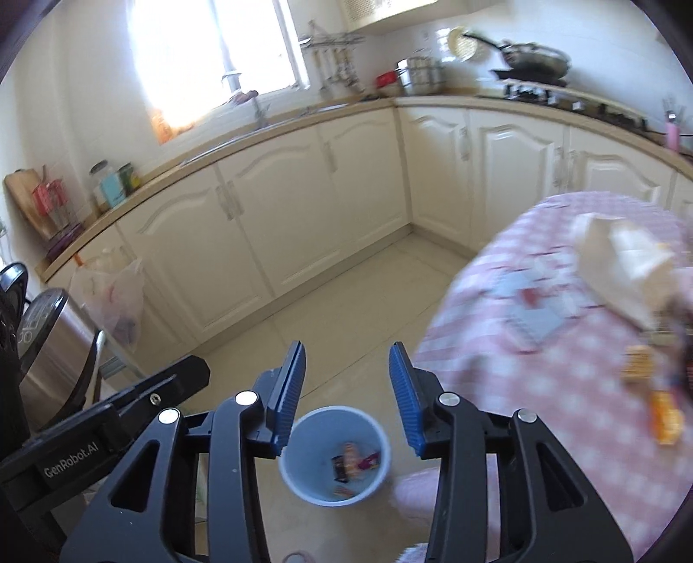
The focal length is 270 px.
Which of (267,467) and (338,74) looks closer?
(267,467)

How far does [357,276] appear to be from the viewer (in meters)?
1.345

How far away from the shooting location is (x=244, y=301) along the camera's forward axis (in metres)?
1.137

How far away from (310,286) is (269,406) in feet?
4.070

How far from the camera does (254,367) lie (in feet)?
3.429

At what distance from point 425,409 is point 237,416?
0.058m

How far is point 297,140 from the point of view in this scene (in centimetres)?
92.5

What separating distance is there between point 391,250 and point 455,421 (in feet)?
4.643

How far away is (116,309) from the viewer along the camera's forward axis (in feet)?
2.182

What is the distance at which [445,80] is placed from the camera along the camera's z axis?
1213 mm

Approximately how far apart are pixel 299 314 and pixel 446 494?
121.1cm

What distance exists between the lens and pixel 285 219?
3.500ft

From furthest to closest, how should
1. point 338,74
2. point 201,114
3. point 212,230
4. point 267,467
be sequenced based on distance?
point 338,74 → point 201,114 → point 212,230 → point 267,467

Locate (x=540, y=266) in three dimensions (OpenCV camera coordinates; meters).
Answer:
(0.158, -0.013, 0.175)

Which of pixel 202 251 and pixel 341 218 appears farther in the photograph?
pixel 341 218

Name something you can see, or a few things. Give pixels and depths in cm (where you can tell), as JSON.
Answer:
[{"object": "white paper bag", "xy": [623, 265]}, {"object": "plastic bag", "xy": [114, 298]}, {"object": "steel lidded bin", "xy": [47, 346]}, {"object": "light blue bin", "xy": [335, 454], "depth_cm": 65.2}, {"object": "pink checked tablecloth", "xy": [541, 389], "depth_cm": 10.8}]

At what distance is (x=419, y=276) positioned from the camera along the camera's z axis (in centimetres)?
124.9

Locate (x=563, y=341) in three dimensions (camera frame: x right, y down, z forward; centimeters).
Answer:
(13.6, 3.7, 12.3)
